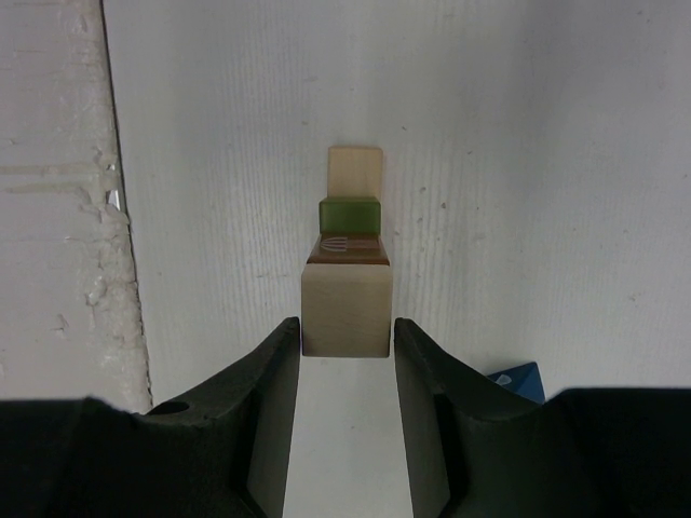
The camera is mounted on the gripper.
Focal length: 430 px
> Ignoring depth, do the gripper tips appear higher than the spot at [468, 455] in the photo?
yes
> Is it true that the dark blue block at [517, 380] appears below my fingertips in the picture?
yes
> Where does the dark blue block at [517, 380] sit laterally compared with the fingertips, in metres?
0.102 to the right
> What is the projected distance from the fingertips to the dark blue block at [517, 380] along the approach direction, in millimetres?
31
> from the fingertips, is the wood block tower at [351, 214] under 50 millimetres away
no
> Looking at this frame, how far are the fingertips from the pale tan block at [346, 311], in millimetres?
12
